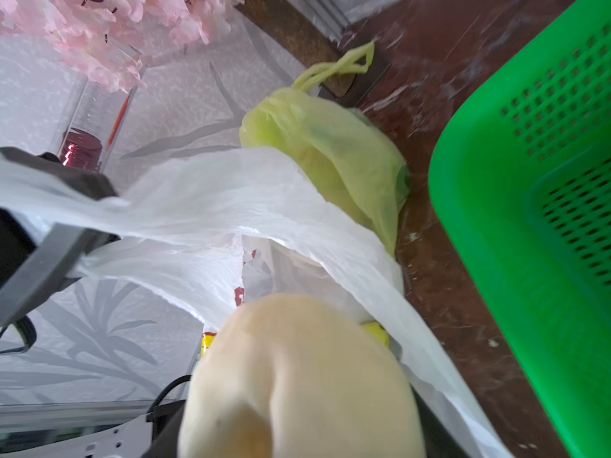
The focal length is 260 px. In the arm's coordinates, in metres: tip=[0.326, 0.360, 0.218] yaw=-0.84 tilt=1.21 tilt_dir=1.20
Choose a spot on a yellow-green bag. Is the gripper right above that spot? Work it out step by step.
Yellow-green bag: pixel (340, 158)
Where the gripper would land: (303, 377)
Offset right in the picture ~ -0.046 m (measured parallel to the ground, though from here the point appears right of the landing spot)
Offset up in the picture ~ 0.194 m
Picture right, in the arm's axes = (cos(yaw), sin(yaw)) = (cos(-0.84), sin(-0.84)) = (0.667, -0.745)
Picture up, in the arm's axes = (-sin(yaw), cos(yaw)) = (0.745, 0.667)
Move = offset right * picture right + offset up * picture up = -0.046 * (0.667, -0.745) + 0.194 * (0.745, 0.667) = (0.114, 0.164) m
New position = tip + move = (0.326, 0.360) + (0.114, 0.164) = (0.440, 0.524) m
Length of the move = sqrt(0.114**2 + 0.164**2) = 0.200 m
Lined up (within 0.02 m)? 0.200 >= 0.02, so no
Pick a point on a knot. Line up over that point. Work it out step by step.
Knot: pixel (334, 66)
Where the gripper would land: (303, 377)
Offset right in the picture ~ -0.027 m (measured parallel to the ground, though from here the point appears right of the landing spot)
Offset up in the picture ~ 0.307 m
Picture right, in the arm's axes = (cos(yaw), sin(yaw)) = (cos(-0.84), sin(-0.84)) = (0.667, -0.745)
Picture up, in the arm's axes = (-sin(yaw), cos(yaw)) = (0.745, 0.667)
Move = offset right * picture right + offset up * picture up = -0.027 * (0.667, -0.745) + 0.307 * (0.745, 0.667) = (0.211, 0.225) m
New position = tip + move = (0.326, 0.360) + (0.211, 0.225) = (0.537, 0.585) m
Length of the move = sqrt(0.211**2 + 0.225**2) = 0.308 m
Lined up before moving (within 0.02 m)? 0.308 >= 0.02, so no
